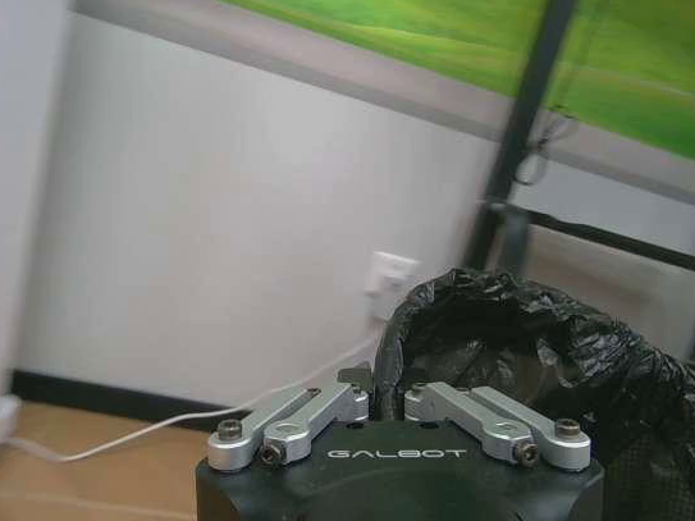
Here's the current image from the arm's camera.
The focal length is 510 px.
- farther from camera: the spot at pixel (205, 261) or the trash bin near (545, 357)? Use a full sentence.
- Given the spot at pixel (205, 261) and the trash bin near (545, 357), the farther one from the lens is the spot at pixel (205, 261).
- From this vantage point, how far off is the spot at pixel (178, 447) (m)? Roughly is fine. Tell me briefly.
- The spot at pixel (178, 447) sits 0.93m from the camera.
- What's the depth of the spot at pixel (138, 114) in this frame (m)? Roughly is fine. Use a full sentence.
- From the lens, the spot at pixel (138, 114) is about 0.85m away.
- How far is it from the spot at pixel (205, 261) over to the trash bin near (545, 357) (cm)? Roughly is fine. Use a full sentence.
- The trash bin near (545, 357) lies at a distance from the spot at pixel (205, 261) of about 74cm.
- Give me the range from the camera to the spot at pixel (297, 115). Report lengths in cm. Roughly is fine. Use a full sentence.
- Relative to the camera, the spot at pixel (297, 115) sits at a depth of 89cm.
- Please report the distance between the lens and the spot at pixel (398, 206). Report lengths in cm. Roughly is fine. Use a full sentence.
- In this image, the depth of the spot at pixel (398, 206) is roughly 95cm.
